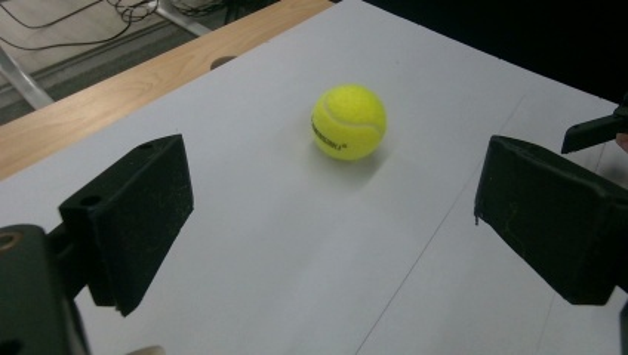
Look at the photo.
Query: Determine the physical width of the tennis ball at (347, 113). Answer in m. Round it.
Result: 0.06
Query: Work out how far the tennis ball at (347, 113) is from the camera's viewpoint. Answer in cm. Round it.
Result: 26
